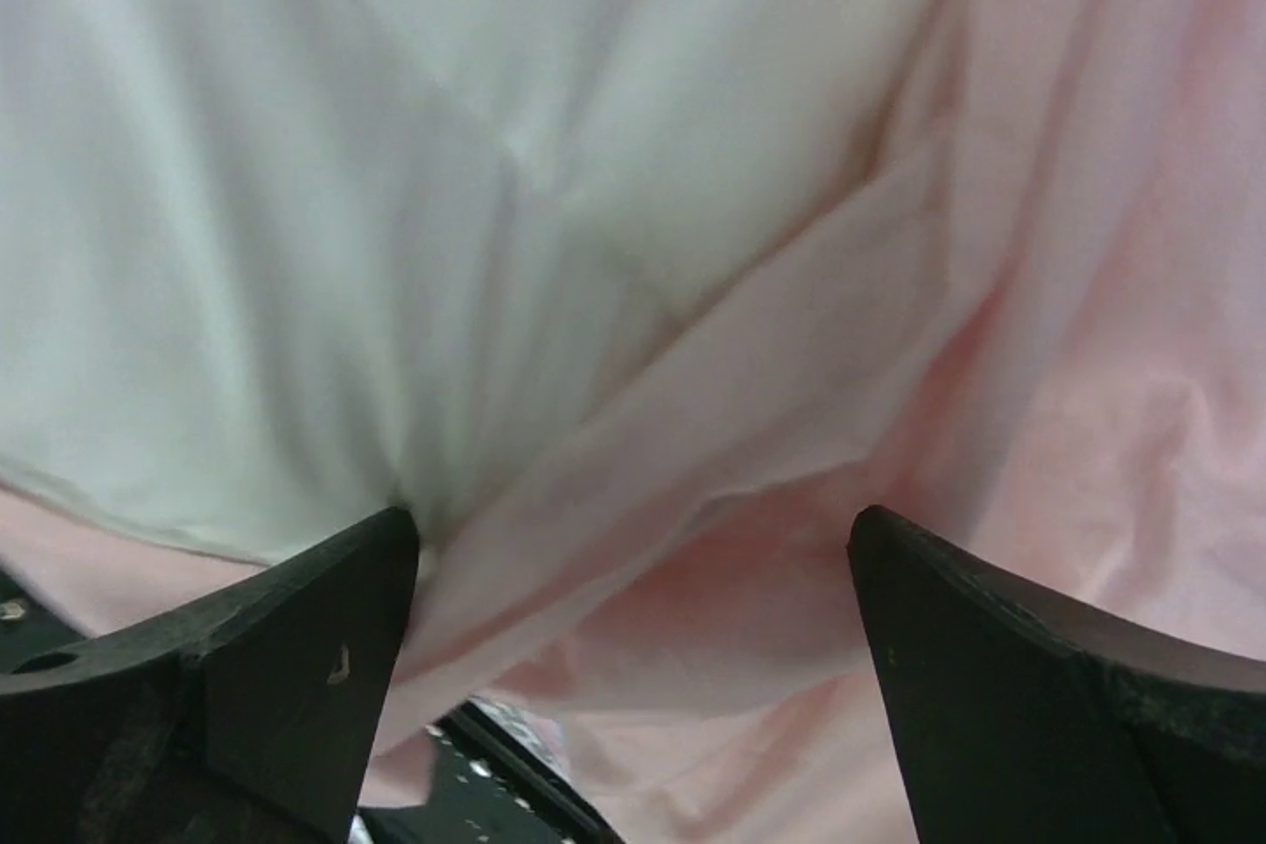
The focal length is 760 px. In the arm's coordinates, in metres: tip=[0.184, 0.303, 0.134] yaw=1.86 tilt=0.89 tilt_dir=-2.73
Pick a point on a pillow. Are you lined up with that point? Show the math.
Pillow: pixel (236, 229)
Spot straight below the gripper: (632, 524)
Error right in the picture ~ -0.071 m
Error up in the picture ~ 0.057 m
Picture right, in the arm's axes = (cos(yaw), sin(yaw)) = (cos(1.86), sin(1.86)) = (-0.285, 0.958)
Picture up, in the arm's axes = (-sin(yaw), cos(yaw)) = (-0.958, -0.285)
Move = error right * picture right + error up * picture up = -0.071 * (-0.285, 0.958) + 0.057 * (-0.958, -0.285) = (-0.034, -0.084) m
Target = tip + move = (0.184, 0.303) + (-0.034, -0.084) = (0.150, 0.219) m
Length of the move = sqrt((-0.034)**2 + (-0.084)**2) = 0.091 m
Lined up (within 0.02 m)? 0.091 >= 0.02, so no
